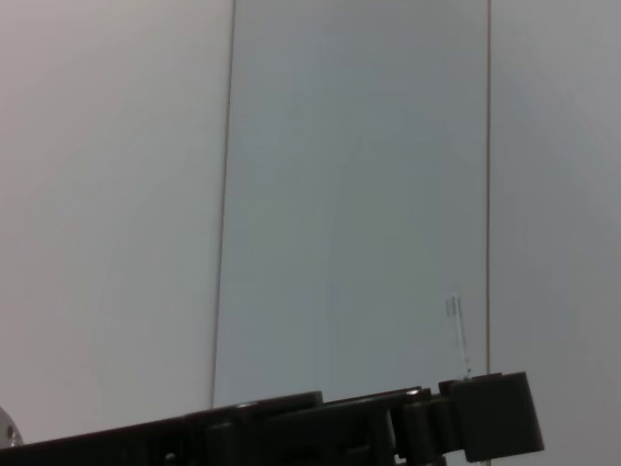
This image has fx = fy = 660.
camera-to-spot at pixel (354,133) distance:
67.2cm
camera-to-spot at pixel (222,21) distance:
87.4cm
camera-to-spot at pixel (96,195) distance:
76.1cm
